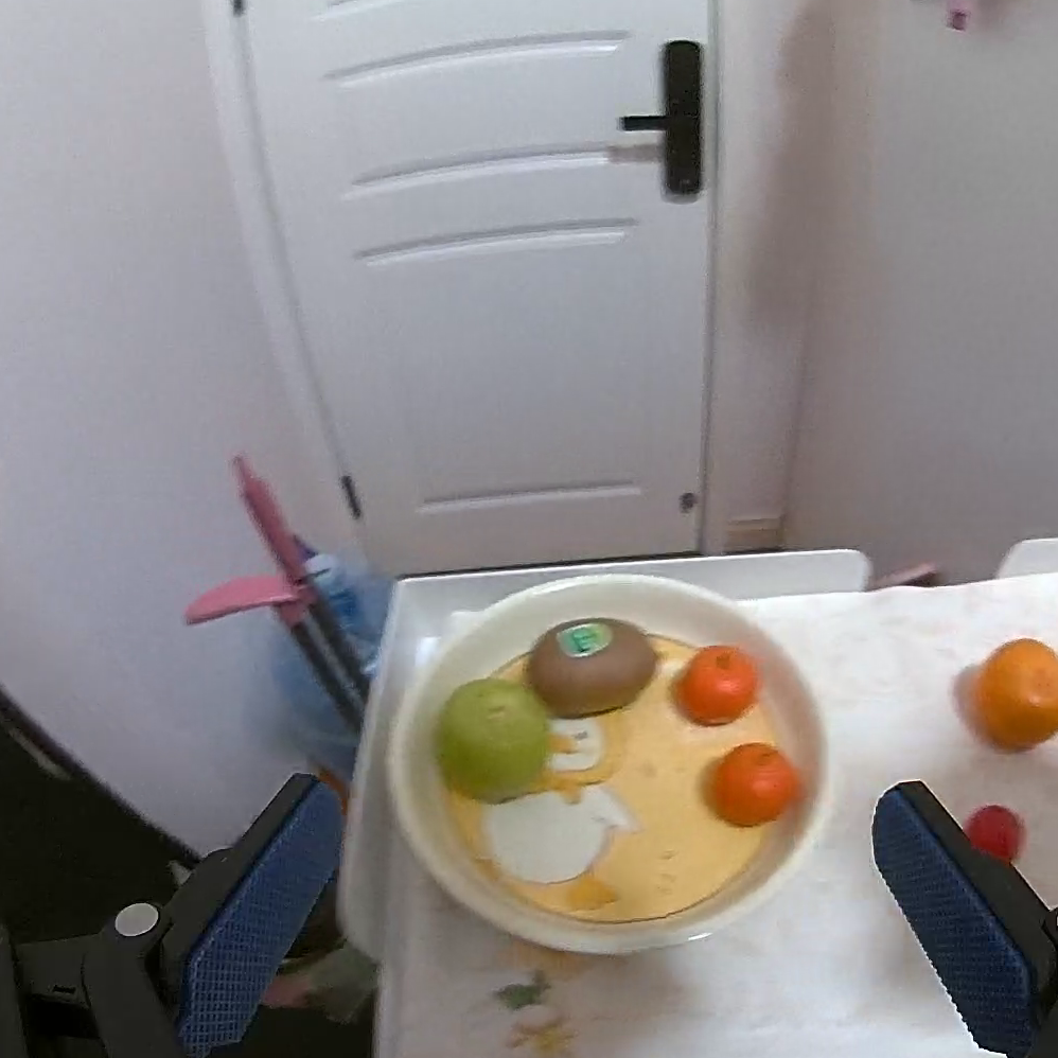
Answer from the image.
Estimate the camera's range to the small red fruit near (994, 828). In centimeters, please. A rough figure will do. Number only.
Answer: 24
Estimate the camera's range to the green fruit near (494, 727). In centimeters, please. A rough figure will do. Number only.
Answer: 26
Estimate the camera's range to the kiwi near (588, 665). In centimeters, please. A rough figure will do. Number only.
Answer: 30
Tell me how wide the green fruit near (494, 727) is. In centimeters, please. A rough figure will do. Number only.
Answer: 5
